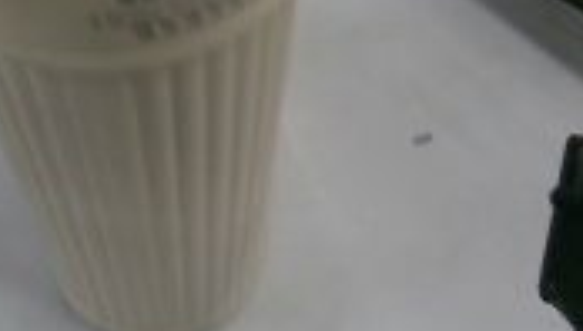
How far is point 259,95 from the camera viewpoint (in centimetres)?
12.8

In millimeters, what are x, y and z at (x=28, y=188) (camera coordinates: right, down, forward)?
(-51, 5, 137)

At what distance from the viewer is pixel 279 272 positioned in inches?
7.71

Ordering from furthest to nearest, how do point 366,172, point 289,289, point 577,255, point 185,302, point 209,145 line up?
1. point 366,172
2. point 289,289
3. point 185,302
4. point 209,145
5. point 577,255

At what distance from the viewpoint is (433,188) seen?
0.701 ft

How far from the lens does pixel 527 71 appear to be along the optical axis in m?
0.24

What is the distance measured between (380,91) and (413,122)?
0.045 ft

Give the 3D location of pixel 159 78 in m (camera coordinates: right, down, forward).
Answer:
(-0.020, -0.013, 0.106)

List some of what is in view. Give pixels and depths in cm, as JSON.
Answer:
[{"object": "cream pump bottle", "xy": [152, 58], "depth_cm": 10.2}]

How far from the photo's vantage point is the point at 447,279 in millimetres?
200

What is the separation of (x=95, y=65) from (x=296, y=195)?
11.4cm

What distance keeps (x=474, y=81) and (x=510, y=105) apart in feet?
0.04

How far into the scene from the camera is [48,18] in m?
0.09

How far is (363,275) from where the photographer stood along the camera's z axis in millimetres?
198

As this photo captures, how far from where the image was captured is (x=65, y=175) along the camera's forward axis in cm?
12.4

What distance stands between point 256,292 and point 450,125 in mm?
78

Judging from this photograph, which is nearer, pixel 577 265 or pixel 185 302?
pixel 577 265

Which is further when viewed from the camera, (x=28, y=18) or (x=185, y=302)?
(x=185, y=302)
